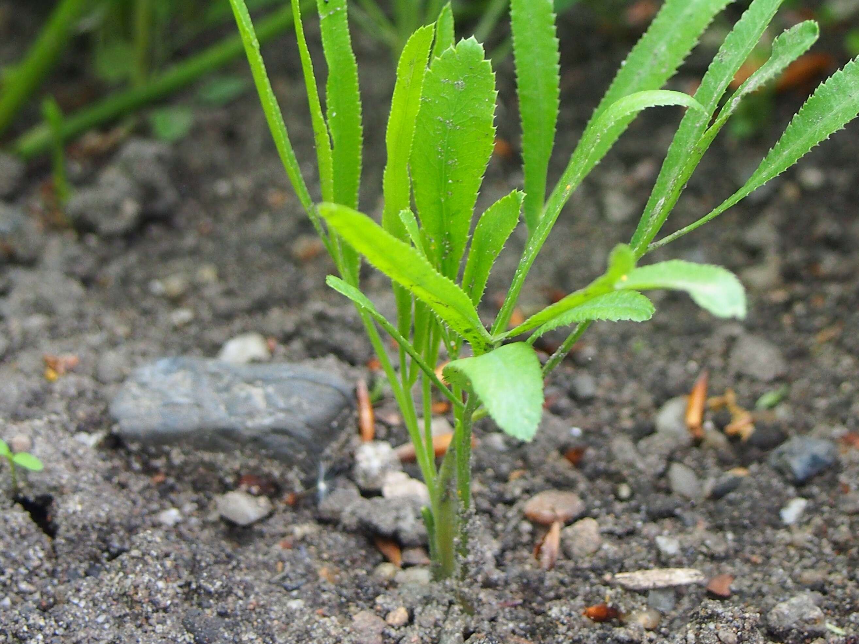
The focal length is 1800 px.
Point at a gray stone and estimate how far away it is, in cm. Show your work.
Pixel: (232, 406)
Opposite edges: (112, 403), (350, 409)
Span in pixels = √((350 - 112)² + (409 - 403)²) = 238 px
Actual span ≈ 4.5 cm
Distance = focal length · actual span / span in pixels = 1800 · 4.5 / 238 = 34.0 cm
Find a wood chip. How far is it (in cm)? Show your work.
Pixel: (659, 578)
Opposite edges: (616, 581), (703, 577)
Span in pixels = √((703 - 616)² + (581 - 577)²) = 87 px
Actual span ≈ 1.6 cm
Distance = focal length · actual span / span in pixels = 1800 · 1.6 / 87 = 33.1 cm
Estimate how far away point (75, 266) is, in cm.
39.8
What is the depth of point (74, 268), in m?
0.397
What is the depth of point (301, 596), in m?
0.317
